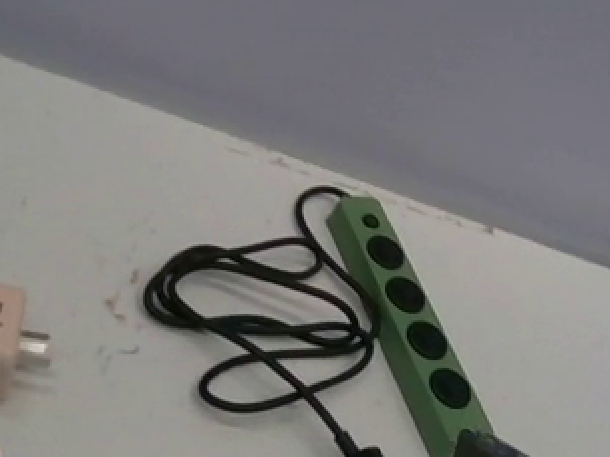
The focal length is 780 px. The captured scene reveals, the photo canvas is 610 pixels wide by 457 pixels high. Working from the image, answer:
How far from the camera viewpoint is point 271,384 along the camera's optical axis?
56.0 centimetres

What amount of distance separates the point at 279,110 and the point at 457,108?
0.169 m

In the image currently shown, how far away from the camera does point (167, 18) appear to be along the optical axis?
27.33 inches

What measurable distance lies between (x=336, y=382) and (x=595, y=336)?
32.3cm

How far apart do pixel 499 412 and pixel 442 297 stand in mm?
118

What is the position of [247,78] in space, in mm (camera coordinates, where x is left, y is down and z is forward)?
(54, -137, 734)

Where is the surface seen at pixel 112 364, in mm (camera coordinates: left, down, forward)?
(132, 93, 519)

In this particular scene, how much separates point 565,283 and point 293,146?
0.310m

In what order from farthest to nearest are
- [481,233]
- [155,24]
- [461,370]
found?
[481,233] → [155,24] → [461,370]

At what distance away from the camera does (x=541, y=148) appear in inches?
30.91

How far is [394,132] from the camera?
77.3 cm

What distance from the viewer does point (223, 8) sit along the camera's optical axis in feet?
2.254

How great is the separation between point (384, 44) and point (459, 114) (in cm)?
10.6

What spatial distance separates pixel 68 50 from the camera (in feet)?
2.342

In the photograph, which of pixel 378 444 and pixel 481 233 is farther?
pixel 481 233

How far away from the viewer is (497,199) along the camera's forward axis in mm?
830

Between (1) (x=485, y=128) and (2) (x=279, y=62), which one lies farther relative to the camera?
(1) (x=485, y=128)

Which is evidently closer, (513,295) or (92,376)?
(92,376)

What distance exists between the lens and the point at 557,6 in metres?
0.680

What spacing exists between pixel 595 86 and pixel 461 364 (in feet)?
0.938

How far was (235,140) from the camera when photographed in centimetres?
73.0

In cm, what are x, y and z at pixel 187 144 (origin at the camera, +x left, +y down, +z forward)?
(10.5, -7.4, 70.1)

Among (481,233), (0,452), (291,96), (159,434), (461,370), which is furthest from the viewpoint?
(481,233)
